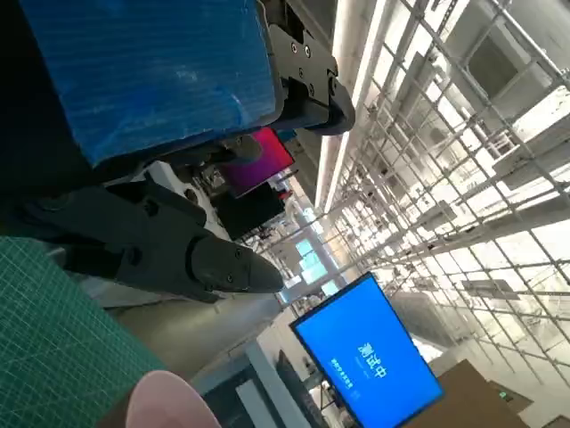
Checking: how far is the surface at (394, 34) from my camera right now?
[A] 6.08 m
[B] 3.66 m
[C] 1.32 m
[D] 2.20 m
[B] 3.66 m
Checking: how far is the surface at (401, 243) from my camera right now?
[A] 2.77 m
[B] 5.93 m
[B] 5.93 m
Checking: how far is the surface at (518, 53) from my camera right now?
[A] 2.50 m
[B] 0.24 m
[C] 0.53 m
[D] 1.15 m
[A] 2.50 m
Checking: how far is the surface at (353, 182) from my camera right now?
[A] 2.86 m
[B] 6.02 m
[C] 4.15 m
[B] 6.02 m
Checking: how far is the surface at (466, 350) from my camera right now?
[A] 4.82 m
[B] 2.49 m
[A] 4.82 m
Checking: how far is the surface at (353, 375) from my camera right now?
[A] 1.07 m
[B] 0.70 m
[C] 1.65 m
[A] 1.07 m
dist the surface at (466, 350) to the surface at (518, 53)?
[A] 2.28 m
[B] 3.92 m
[C] 6.76 m
[B] 3.92 m
Length of the straight line joining the surface at (401, 243) and the surface at (353, 182)?
[A] 3.91 m
[B] 1.33 m
[C] 2.28 m
[D] 0.77 m
[B] 1.33 m
